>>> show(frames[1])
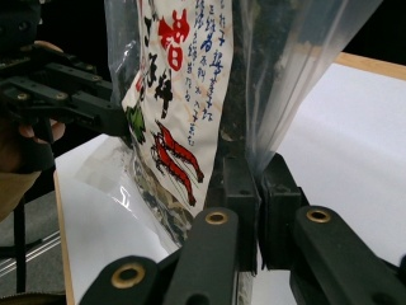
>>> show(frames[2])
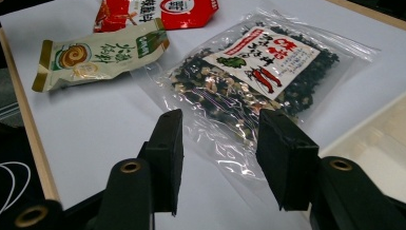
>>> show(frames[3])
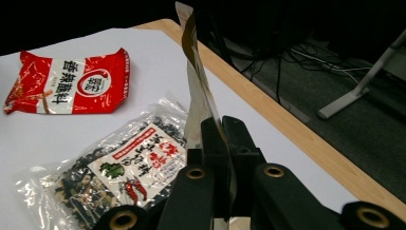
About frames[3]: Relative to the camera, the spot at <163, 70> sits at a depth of 51 cm.
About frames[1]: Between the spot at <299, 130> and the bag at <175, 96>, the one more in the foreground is the bag at <175, 96>.
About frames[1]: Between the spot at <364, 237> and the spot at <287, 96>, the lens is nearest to the spot at <287, 96>.
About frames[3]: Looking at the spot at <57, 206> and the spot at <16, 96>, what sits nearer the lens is the spot at <57, 206>.
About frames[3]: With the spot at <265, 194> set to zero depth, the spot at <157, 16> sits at 126 cm.
